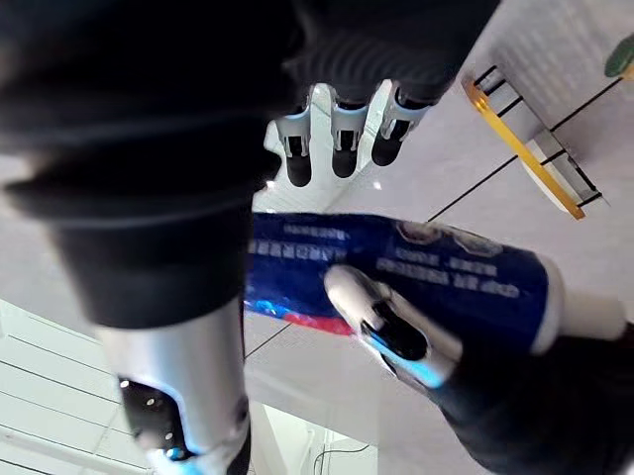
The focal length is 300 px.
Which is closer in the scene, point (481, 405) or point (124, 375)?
point (124, 375)

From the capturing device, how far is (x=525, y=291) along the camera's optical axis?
0.345ft

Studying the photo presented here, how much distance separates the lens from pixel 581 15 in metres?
0.39

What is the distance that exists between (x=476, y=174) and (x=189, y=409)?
66.6 centimetres

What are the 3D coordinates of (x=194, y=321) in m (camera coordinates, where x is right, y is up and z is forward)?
(-0.026, -0.016, 0.068)

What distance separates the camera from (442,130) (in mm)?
547

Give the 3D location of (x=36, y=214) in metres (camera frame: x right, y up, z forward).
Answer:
(-0.046, 0.006, 0.050)

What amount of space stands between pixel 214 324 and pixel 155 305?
14 millimetres

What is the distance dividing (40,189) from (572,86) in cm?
65.8

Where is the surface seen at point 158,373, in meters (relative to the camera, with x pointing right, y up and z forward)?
(-0.035, -0.029, 0.070)

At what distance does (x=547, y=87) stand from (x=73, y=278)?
0.64 meters

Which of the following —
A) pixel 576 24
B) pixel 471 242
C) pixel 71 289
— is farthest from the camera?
pixel 576 24

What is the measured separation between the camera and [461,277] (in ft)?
0.37

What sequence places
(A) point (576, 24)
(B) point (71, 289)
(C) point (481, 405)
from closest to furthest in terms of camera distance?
(B) point (71, 289) < (C) point (481, 405) < (A) point (576, 24)

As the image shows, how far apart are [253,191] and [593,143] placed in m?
0.71

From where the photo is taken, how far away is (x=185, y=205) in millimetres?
55

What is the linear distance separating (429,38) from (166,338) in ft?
0.29

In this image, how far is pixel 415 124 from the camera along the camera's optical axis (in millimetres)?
151

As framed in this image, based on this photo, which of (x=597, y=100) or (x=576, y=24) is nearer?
(x=576, y=24)

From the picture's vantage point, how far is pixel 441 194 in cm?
64.0

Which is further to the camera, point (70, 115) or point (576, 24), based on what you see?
point (576, 24)

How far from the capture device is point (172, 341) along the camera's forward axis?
6.7 cm

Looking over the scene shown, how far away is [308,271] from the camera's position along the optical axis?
132 mm
